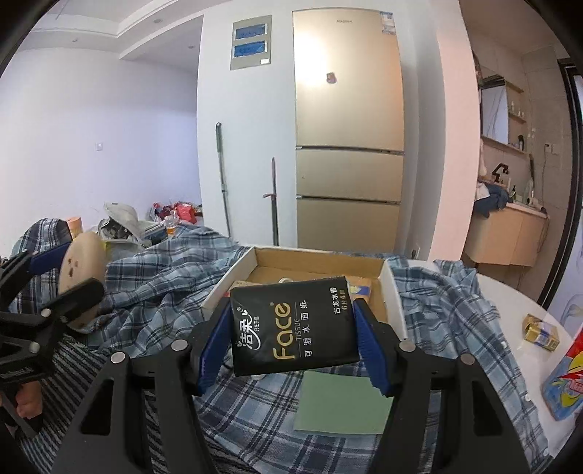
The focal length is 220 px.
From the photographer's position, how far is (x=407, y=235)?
1.522 m

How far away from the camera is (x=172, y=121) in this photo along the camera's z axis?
2559mm

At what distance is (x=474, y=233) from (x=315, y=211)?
1.009 m

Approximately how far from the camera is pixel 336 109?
881mm

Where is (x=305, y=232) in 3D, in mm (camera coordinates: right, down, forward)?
(76, -58, 1161)

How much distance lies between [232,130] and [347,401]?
1748 millimetres

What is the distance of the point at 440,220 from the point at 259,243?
4.435 feet

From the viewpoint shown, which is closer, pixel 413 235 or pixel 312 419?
pixel 312 419

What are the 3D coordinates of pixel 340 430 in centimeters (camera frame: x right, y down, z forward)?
(4.3, 16.0, 13.9)

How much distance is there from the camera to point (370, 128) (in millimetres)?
880

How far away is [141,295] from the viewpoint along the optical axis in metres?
0.283

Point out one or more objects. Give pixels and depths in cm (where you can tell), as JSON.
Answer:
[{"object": "gold fridge", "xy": [350, 146], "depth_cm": 93.6}, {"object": "green sheet", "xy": [343, 405], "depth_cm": 16.4}, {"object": "colourful packet", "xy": [565, 383]}, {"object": "open cardboard box", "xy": [395, 292], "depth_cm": 27.1}, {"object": "small gold pack", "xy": [541, 332]}, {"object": "blue plaid shirt", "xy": [164, 292], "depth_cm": 30.0}]

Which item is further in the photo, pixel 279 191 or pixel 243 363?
pixel 279 191

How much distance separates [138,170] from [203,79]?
61.58 inches

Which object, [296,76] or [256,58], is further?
[256,58]

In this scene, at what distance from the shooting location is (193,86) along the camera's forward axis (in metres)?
2.679

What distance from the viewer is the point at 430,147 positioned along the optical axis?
3.499 feet

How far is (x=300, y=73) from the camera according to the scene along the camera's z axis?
2.749 feet
